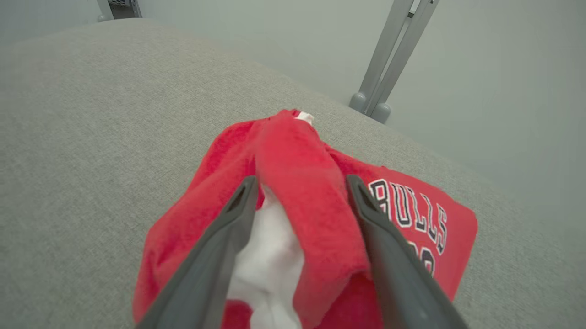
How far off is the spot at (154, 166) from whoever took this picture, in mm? 205 mm.
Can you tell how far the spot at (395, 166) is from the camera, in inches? 10.9 in.
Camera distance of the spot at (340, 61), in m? 0.577 m.
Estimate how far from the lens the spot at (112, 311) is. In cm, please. 13.6 cm.
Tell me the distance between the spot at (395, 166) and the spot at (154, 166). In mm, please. 263 mm.
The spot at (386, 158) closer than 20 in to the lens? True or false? True.
